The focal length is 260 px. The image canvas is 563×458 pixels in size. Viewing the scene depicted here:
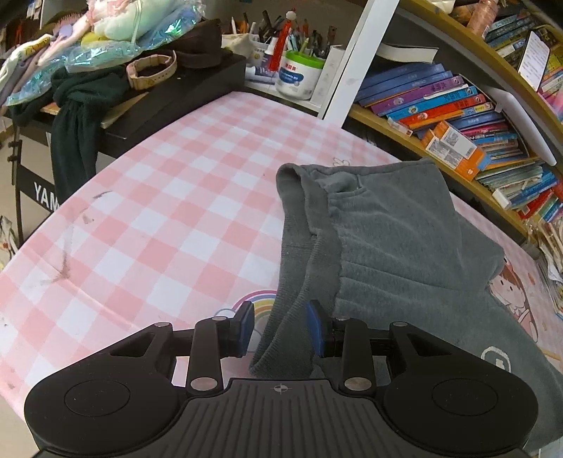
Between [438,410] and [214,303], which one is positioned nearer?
[438,410]

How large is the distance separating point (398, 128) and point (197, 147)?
0.43 metres

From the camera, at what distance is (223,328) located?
96 millimetres

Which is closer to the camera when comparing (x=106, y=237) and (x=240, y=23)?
(x=106, y=237)

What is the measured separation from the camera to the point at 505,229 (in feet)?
1.73

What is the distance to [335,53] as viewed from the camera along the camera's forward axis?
0.44 m

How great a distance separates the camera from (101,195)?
0.691 ft

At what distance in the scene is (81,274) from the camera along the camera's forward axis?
0.520 ft

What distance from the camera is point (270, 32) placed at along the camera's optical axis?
1.661 ft

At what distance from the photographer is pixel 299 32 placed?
1.664ft

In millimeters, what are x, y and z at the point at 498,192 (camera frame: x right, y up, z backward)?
(549, 131, -489)

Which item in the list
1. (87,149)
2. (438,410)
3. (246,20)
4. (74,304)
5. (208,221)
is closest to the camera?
(438,410)

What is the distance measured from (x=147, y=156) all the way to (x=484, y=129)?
0.68 meters

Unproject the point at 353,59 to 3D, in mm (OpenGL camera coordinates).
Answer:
(131, 336, -381)

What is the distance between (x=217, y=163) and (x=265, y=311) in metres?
0.18

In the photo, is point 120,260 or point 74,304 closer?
point 74,304

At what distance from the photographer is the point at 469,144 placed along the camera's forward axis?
1.424 feet

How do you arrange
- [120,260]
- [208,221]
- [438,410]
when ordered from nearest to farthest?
[438,410]
[120,260]
[208,221]

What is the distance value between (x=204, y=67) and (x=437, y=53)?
0.49 m

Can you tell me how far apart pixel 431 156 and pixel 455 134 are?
7.6 cm

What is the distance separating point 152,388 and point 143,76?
431mm

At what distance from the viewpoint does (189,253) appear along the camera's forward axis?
20.5 centimetres

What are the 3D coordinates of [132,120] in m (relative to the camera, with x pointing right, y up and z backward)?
(-0.199, 0.165, -0.283)
